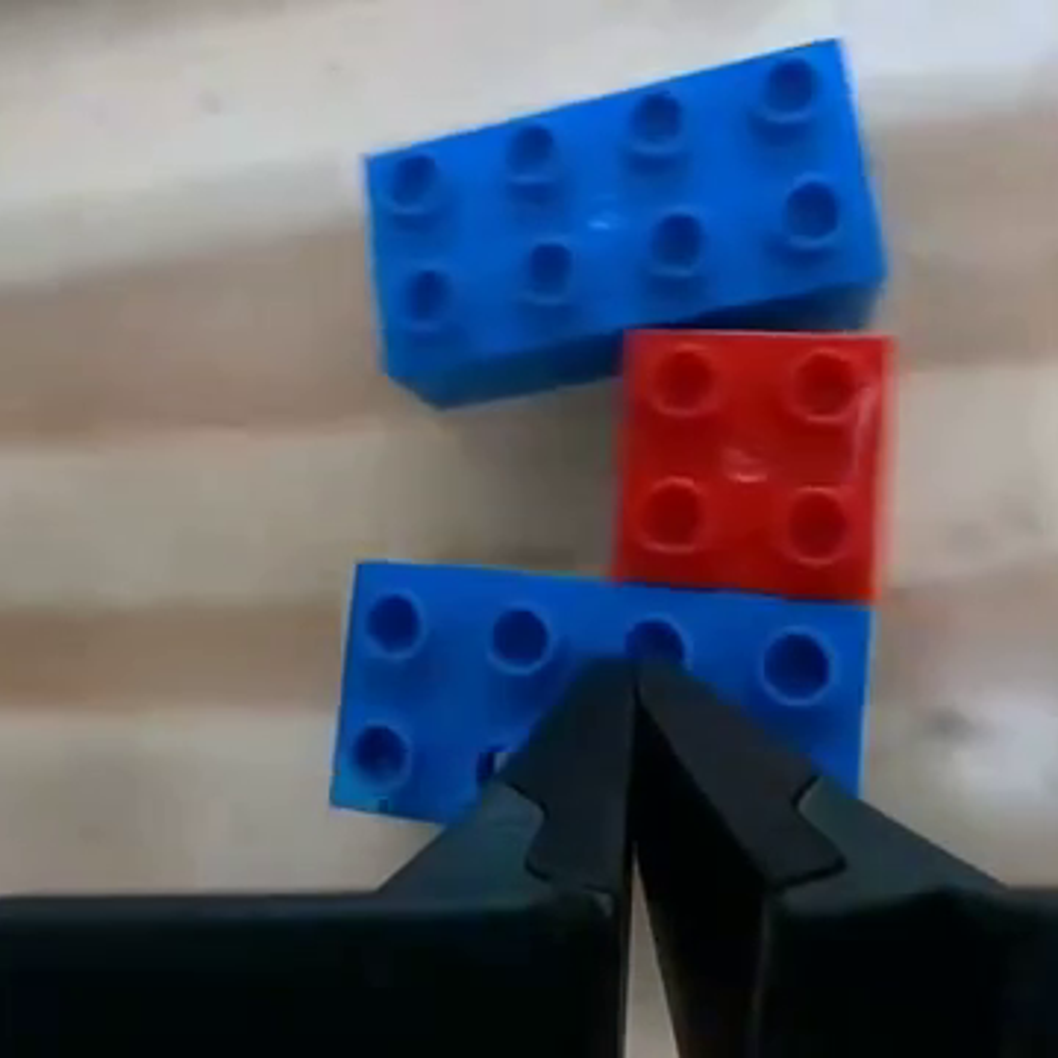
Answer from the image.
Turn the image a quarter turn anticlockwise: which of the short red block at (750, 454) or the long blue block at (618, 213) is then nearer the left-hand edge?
the long blue block

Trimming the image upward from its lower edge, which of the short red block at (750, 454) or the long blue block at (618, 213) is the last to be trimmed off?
the long blue block

